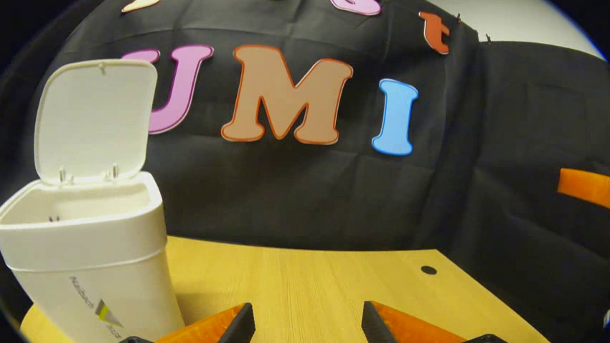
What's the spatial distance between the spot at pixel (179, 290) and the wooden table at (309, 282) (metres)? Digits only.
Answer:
0.293
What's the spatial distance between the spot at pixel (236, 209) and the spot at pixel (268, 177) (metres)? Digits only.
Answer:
0.149
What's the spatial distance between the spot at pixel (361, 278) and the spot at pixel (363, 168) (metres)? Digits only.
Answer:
0.365
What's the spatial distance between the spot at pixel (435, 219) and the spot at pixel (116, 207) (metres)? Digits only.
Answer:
0.866
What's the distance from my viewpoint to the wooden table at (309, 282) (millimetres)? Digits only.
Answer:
460
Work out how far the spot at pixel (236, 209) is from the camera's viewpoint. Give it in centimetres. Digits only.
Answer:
64.5
